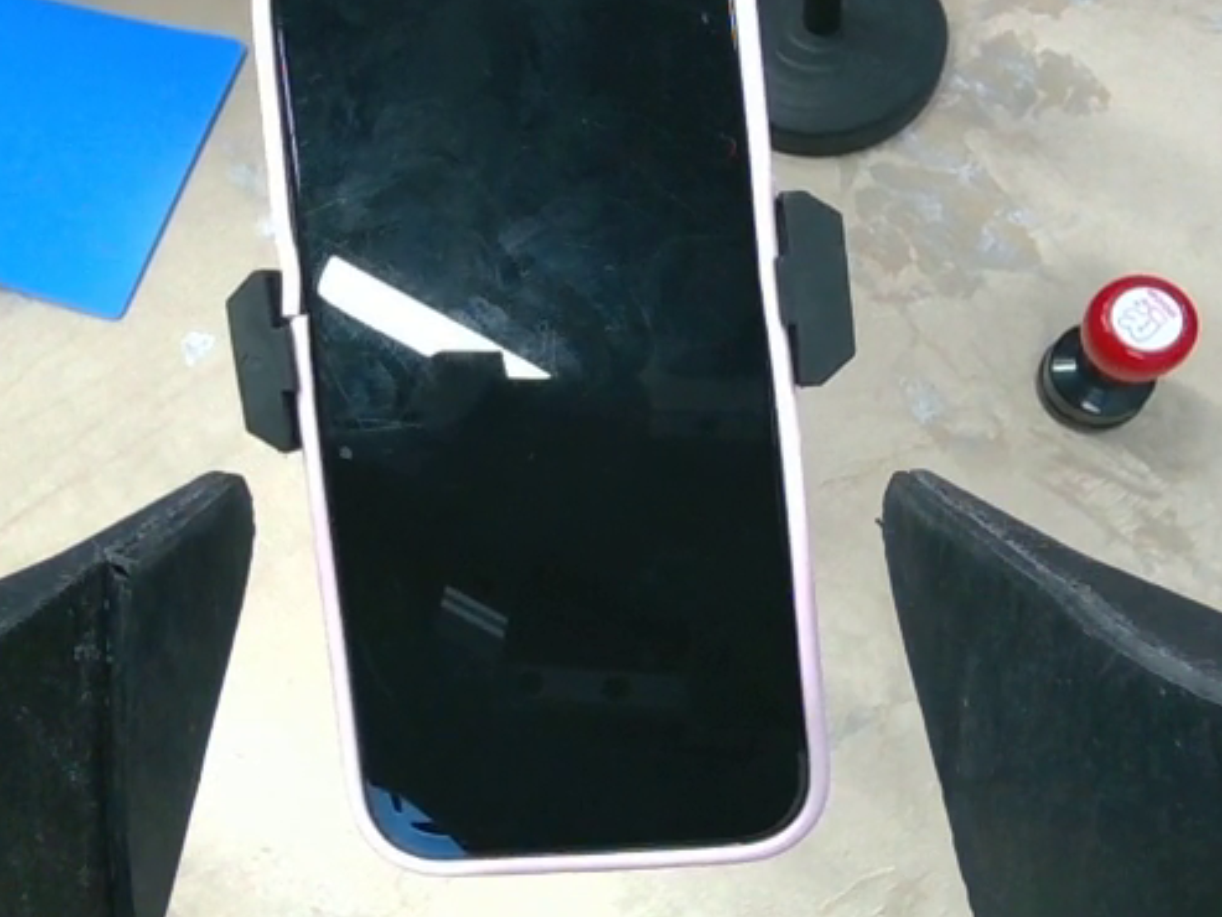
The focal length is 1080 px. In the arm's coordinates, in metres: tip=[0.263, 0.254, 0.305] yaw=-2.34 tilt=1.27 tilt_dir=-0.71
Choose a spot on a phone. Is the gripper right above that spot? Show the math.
Phone: at (536, 338)
Going straight down, the gripper lands at: (581, 509)
Gap right in the image ≈ -0.005 m
Gap up in the image ≈ 0.024 m
Image right, in the arm's axes = (cos(yaw), sin(yaw)) = (cos(-2.34), sin(-2.34)) = (-0.696, -0.718)
Image up, in the arm's axes = (-sin(yaw), cos(yaw)) = (0.718, -0.696)
Move = gap right × image right + gap up × image up = -0.005 × (-0.696, -0.718) + 0.024 × (0.718, -0.696) = (0.021, -0.013) m
Goal = tip + move = (0.263, 0.254) + (0.021, -0.013) = (0.284, 0.241) m
Length of the move = √(0.021² + (-0.013)²) = 0.025 m
Lined up (within 0.02 m)? 0.025 ≥ 0.02, so no
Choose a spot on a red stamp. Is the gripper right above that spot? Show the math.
Red stamp: at (1119, 343)
Going straight down, the gripper lands at: (581, 509)
Gap right in the image ≈ 0.147 m
Gap up in the image ≈ 0.103 m
Image right, in the arm's axes = (cos(yaw), sin(yaw)) = (cos(-2.34), sin(-2.34)) = (-0.696, -0.718)
Image up, in the arm's axes = (-sin(yaw), cos(yaw)) = (0.718, -0.696)
Move = gap right × image right + gap up × image up = 0.147 × (-0.696, -0.718) + 0.103 × (0.718, -0.696) = (-0.028, -0.177) m
Goal = tip + move = (0.263, 0.254) + (-0.028, -0.177) = (0.235, 0.077) m
Length of the move = √((-0.028)² + (-0.177)²) = 0.179 m
Lined up (within 0.02 m)? 0.179 ≥ 0.02, so no
